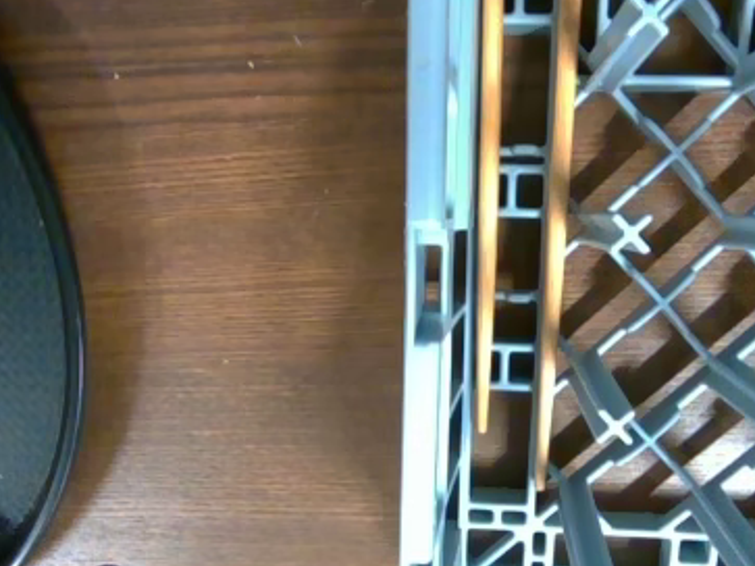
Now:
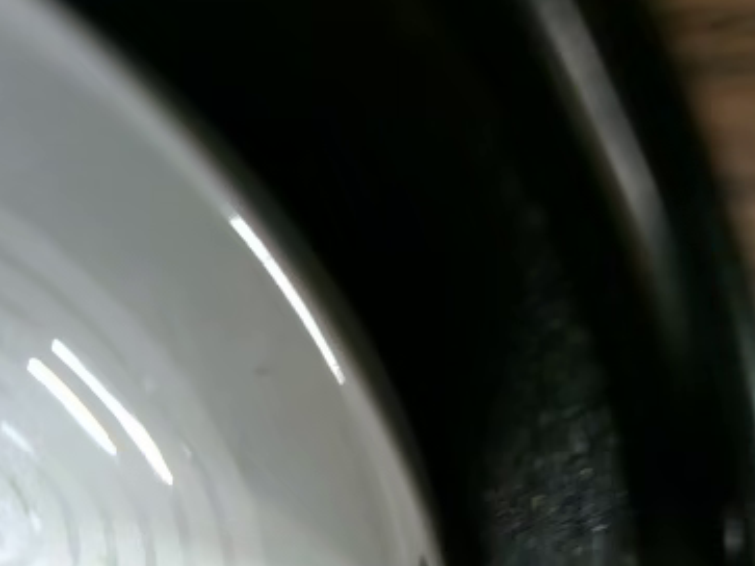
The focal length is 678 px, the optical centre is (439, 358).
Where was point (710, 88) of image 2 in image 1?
[35, 86]
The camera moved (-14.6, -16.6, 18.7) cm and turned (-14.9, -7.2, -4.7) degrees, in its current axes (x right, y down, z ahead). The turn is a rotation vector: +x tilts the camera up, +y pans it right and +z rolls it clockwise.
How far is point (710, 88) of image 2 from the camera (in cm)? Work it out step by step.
Match in image 1: (35, 86)
Lens distortion: small
Without the rotation = (35, 86) rotated by (14.9, 7.2, 4.7) degrees = (123, -154)
Disparity in x = 123 − 710 = -587 px
Pixels from centre = 123 − 439 = -316 px
Depth = (focal length × move right − pixels from centre × move ahead) ÷ disparity = (678 × (-14.6) − (-316) × 18.7) ÷ (-587) = (-9898.8 − (-5909.2)) ÷ (-587) = -3989.6 ÷ (-587) = 6.8 cm
